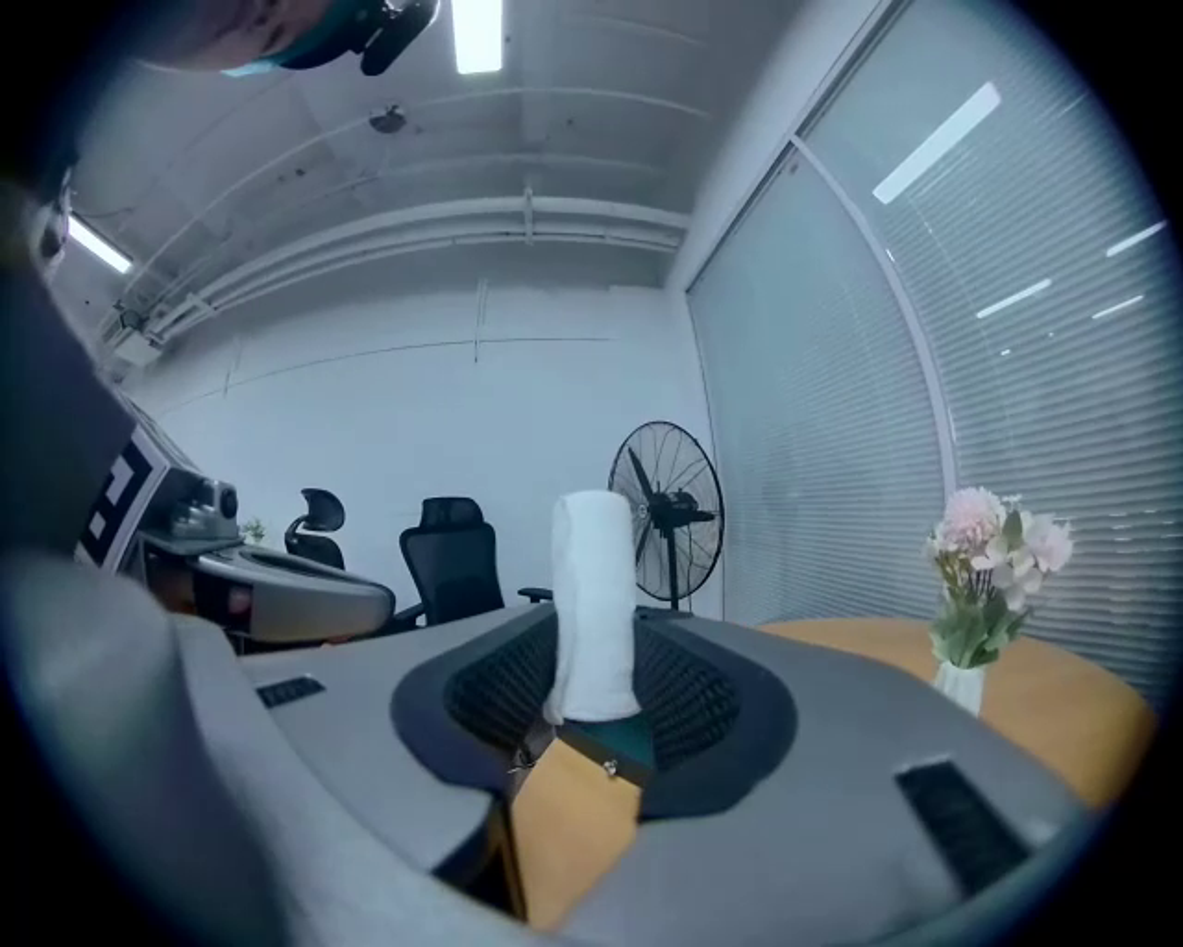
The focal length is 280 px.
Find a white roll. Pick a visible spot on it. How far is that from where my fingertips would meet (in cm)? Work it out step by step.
Where the fingertips would meet: at (572, 598), depth ≈ 10.7 cm
White roll: at (596, 602), depth ≈ 10.0 cm
Ahead = object depth − fingertip depth = 10.0 − 10.7 = -0.7 cm
Right of the fingertips ≈ 1.0 cm
Down from the fingertips ≈ -0.2 cm
Distance = √(ahead² + right² + down²) = √((-0.7)² + 1.0² + (-0.2)²) = 1.2 cm
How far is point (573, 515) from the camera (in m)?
0.114
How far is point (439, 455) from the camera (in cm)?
158.0
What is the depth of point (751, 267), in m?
1.042
